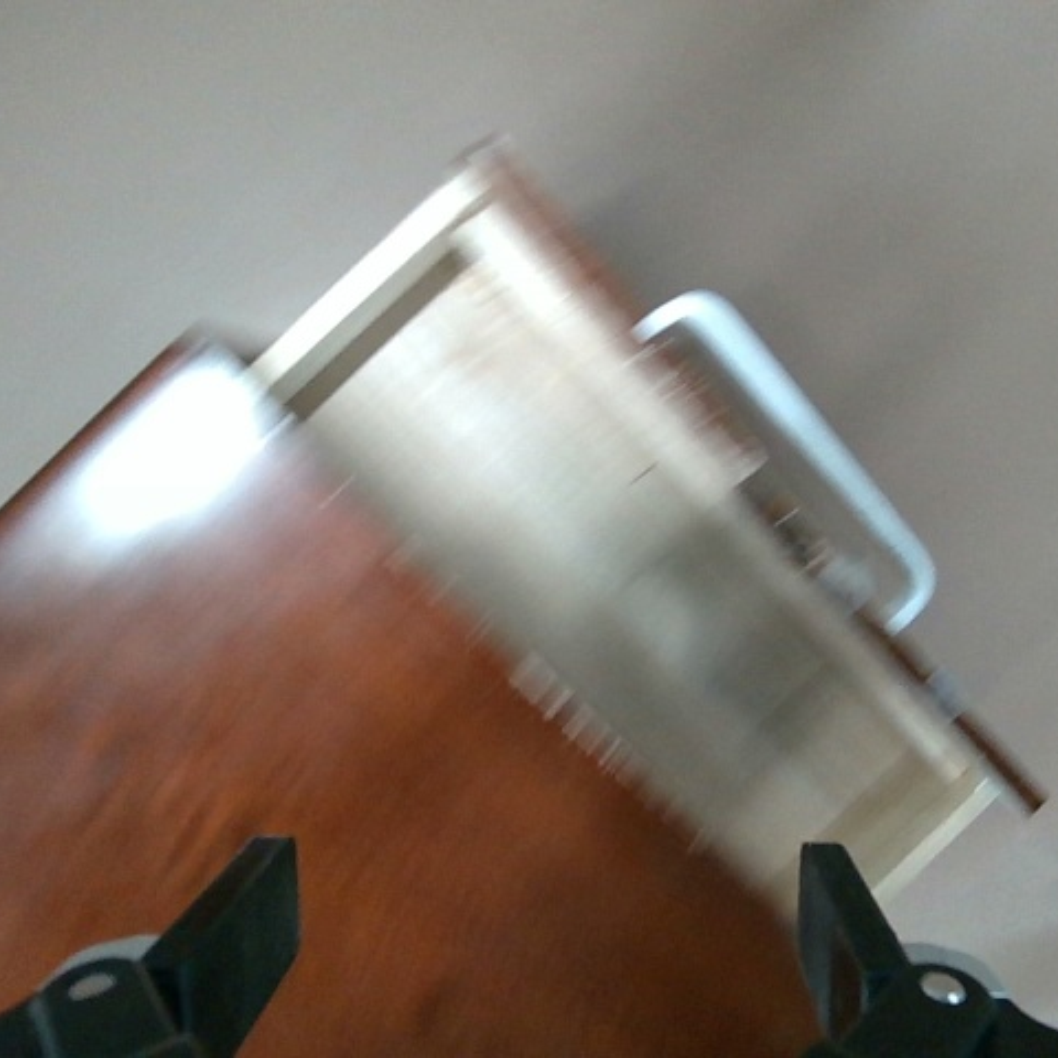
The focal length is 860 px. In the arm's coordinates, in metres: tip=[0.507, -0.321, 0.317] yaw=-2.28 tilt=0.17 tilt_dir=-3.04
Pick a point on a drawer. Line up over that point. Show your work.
Drawer: pixel (642, 574)
Going straight down, the gripper lands at: (526, 658)
Gap right in the picture ≈ 0.052 m
Gap up in the picture ≈ 0.006 m
Picture right, in the arm's axes = (cos(yaw), sin(yaw)) = (cos(-2.28), sin(-2.28)) = (-0.651, -0.759)
Picture up, in the arm's axes = (-sin(yaw), cos(yaw)) = (0.759, -0.651)
Move = gap right · picture right + gap up · picture up = 0.052 · (-0.651, -0.759) + 0.006 · (0.759, -0.651) = (-0.029, -0.043) m
Target = tip + move = (0.507, -0.321) + (-0.029, -0.043) = (0.478, -0.364) m
Distance to move = √((-0.029)² + (-0.043)²) = 0.052 m
Lined up before the move (within 0.02 m)? 0.052 ≥ 0.02, so no
